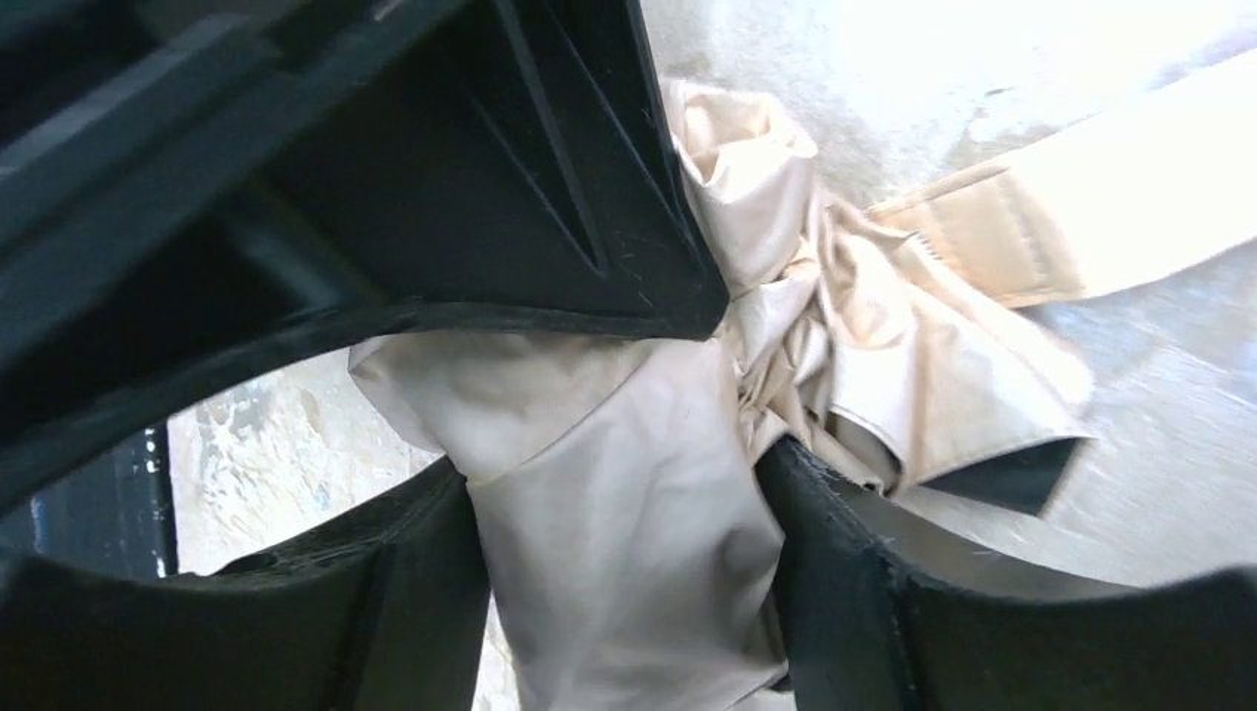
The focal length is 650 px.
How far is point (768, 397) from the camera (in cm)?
12.8
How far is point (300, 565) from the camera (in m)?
0.072
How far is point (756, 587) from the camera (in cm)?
11.8
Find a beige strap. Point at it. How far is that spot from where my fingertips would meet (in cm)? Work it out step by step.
Where the fingertips would meet: at (632, 479), depth ≈ 14.8 cm
Beige strap: at (1102, 208), depth ≈ 13.2 cm
Forward = object depth − fingertip depth = 13.2 − 14.8 = -1.6 cm
Right of the fingertips ≈ 9.7 cm
Down from the fingertips ≈ -5.9 cm
Distance = √(forward² + right² + down²) = √((-1.6)² + 9.7² + (-5.9)²) = 11.5 cm
